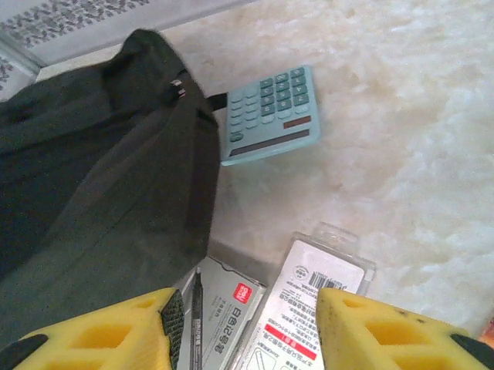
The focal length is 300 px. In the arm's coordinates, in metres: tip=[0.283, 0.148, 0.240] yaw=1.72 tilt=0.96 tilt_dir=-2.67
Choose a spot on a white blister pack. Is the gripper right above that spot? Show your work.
White blister pack: at (309, 309)
Where the gripper would land: (348, 321)
Offset right in the image ≈ -0.036 m
Offset up in the image ≈ 0.010 m
Image right, in the arm's axes = (cos(yaw), sin(yaw)) = (cos(1.72), sin(1.72)) = (-0.149, 0.989)
Image up, in the arm's axes = (-sin(yaw), cos(yaw)) = (-0.989, -0.149)
Move = offset right × image right + offset up × image up = -0.036 × (-0.149, 0.989) + 0.010 × (-0.989, -0.149) = (-0.005, -0.037) m
Target = tip + move = (0.283, 0.148) + (-0.005, -0.037) = (0.278, 0.111) m
Length of the move = √((-0.005)² + (-0.037)²) = 0.037 m
Lined up (within 0.02 m)? 0.037 ≥ 0.02, so no
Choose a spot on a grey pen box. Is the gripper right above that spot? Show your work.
Grey pen box: at (225, 309)
Where the gripper would land: (348, 321)
Offset right in the image ≈ -0.111 m
Offset up in the image ≈ 0.012 m
Image right, in the arm's axes = (cos(yaw), sin(yaw)) = (cos(1.72), sin(1.72)) = (-0.149, 0.989)
Image up, in the arm's axes = (-sin(yaw), cos(yaw)) = (-0.989, -0.149)
Move = offset right × image right + offset up × image up = -0.111 × (-0.149, 0.989) + 0.012 × (-0.989, -0.149) = (0.005, -0.112) m
Target = tip + move = (0.283, 0.148) + (0.005, -0.112) = (0.288, 0.036) m
Length of the move = √(0.005² + (-0.112)²) = 0.112 m
Lined up (within 0.02 m)? 0.112 ≥ 0.02, so no
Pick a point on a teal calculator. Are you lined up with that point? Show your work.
Teal calculator: at (270, 116)
Where the gripper would land: (348, 321)
Offset right in the image ≈ -0.057 m
Offset up in the image ≈ 0.233 m
Image right, in the arm's axes = (cos(yaw), sin(yaw)) = (cos(1.72), sin(1.72)) = (-0.149, 0.989)
Image up, in the arm's axes = (-sin(yaw), cos(yaw)) = (-0.989, -0.149)
Move = offset right × image right + offset up × image up = -0.057 × (-0.149, 0.989) + 0.233 × (-0.989, -0.149) = (-0.222, -0.091) m
Target = tip + move = (0.283, 0.148) + (-0.222, -0.091) = (0.061, 0.057) m
Length of the move = √((-0.222)² + (-0.091)²) = 0.240 m
Lined up (within 0.02 m)? 0.240 ≥ 0.02, so no
